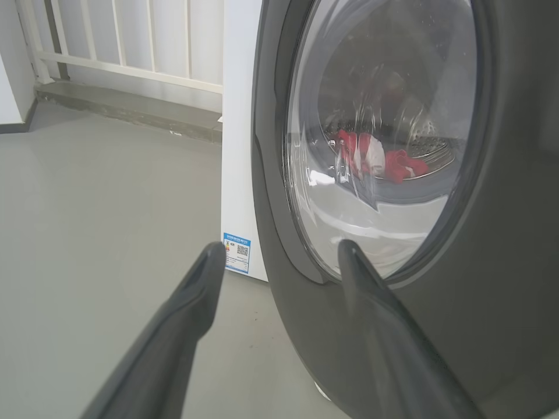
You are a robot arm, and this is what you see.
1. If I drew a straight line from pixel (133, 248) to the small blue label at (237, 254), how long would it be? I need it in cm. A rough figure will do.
32
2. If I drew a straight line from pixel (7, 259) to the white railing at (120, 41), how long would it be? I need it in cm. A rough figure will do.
121
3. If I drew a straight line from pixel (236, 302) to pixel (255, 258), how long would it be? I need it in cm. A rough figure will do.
12
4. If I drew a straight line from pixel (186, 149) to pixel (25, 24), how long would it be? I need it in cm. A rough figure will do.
108
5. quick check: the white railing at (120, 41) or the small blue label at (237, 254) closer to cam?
small blue label
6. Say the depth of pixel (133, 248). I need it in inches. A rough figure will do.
31
